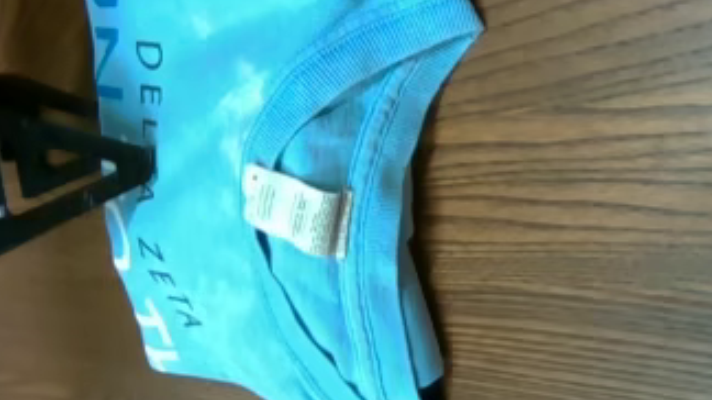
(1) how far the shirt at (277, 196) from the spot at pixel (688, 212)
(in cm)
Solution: 15.6 cm
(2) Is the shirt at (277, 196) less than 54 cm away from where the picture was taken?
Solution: yes
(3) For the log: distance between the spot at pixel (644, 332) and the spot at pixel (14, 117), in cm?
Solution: 26.3 cm
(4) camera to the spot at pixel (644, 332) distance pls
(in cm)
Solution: 25.6 cm
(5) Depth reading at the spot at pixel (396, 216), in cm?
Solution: 29.7 cm
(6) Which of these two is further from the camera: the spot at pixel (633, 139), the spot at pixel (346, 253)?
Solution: the spot at pixel (346, 253)
